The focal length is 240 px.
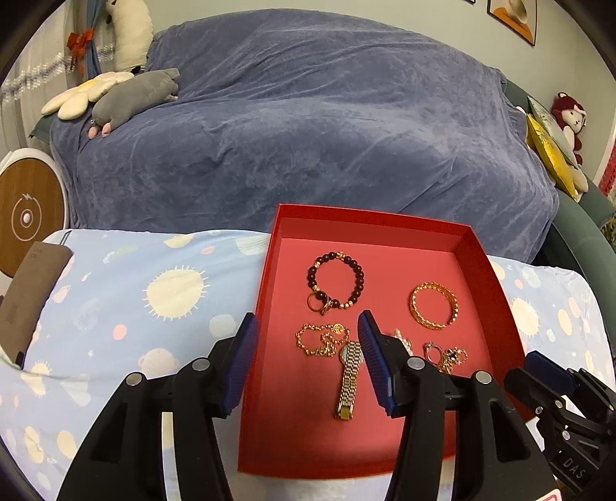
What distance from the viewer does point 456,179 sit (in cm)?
61.3

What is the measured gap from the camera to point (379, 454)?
134 mm

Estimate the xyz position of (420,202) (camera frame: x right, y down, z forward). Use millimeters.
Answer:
(335, -170, 653)

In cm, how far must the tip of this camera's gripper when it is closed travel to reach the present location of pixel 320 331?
8.3

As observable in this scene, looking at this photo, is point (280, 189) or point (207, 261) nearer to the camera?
point (207, 261)

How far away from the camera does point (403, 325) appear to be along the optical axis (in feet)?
0.706

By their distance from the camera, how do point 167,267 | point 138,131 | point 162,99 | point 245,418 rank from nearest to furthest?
1. point 245,418
2. point 167,267
3. point 138,131
4. point 162,99

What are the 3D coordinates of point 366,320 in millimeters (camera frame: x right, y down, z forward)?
(27, 28, 106)

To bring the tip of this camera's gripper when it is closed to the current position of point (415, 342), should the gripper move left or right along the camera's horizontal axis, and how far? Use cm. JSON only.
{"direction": "right", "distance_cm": 10.2}

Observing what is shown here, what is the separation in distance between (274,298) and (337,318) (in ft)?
0.204

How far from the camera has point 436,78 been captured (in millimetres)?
763

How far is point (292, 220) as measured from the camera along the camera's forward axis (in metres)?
0.259

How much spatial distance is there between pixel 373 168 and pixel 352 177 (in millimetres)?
63

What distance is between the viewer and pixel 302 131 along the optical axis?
577mm

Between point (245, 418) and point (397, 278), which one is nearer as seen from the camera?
point (245, 418)

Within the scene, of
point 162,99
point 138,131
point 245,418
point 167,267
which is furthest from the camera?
point 162,99

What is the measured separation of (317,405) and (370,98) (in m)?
0.986

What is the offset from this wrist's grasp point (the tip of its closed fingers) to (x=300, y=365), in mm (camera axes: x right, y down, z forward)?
(-8, 53, 55)

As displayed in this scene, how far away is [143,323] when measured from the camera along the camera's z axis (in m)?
0.187

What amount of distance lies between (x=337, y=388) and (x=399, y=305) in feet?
0.350

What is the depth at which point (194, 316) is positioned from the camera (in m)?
0.201

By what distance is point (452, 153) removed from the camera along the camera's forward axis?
61.3 centimetres

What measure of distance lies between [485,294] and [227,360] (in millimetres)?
264

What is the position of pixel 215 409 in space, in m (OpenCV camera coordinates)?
(-0.030, 0.048, 0.061)

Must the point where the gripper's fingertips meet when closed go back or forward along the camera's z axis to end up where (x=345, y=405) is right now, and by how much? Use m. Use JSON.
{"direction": "forward", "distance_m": 0.028}

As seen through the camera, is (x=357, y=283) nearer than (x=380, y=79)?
Yes

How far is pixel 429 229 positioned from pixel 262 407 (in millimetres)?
256
